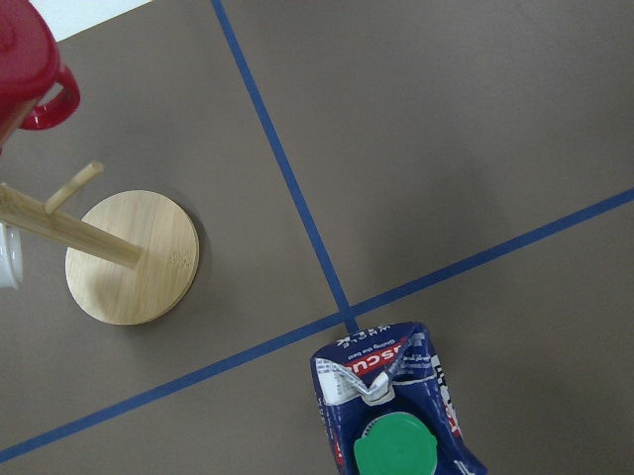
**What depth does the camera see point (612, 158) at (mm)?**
It's 413 mm away.

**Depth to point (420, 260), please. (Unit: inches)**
Around 16.2 in.

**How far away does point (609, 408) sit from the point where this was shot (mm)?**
It's about 367 mm away.

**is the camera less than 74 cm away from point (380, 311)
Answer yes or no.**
Yes.

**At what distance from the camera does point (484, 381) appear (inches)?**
It's 15.0 in away.

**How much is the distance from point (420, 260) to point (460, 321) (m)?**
They're about 0.062 m apart.

